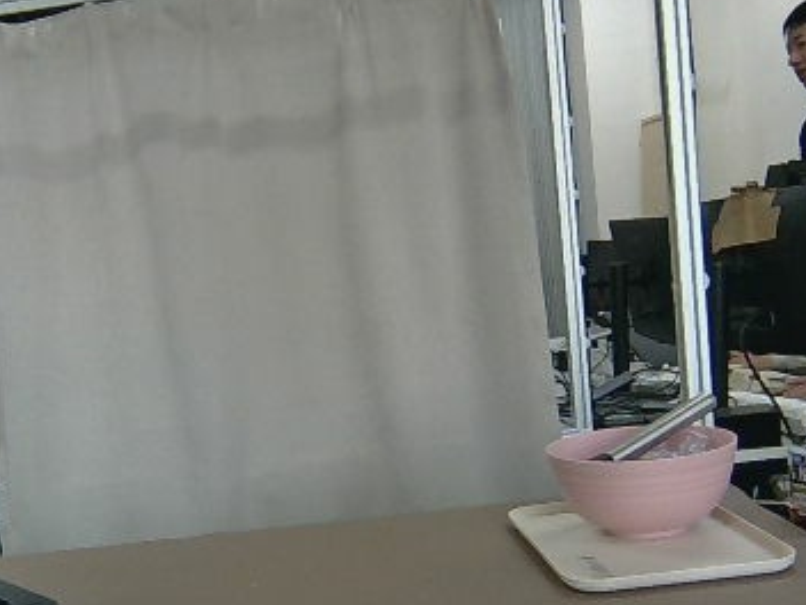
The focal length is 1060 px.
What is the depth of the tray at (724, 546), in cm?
101.9
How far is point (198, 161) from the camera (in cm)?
193.3
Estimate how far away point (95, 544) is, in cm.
201.1
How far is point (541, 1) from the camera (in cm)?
188.5
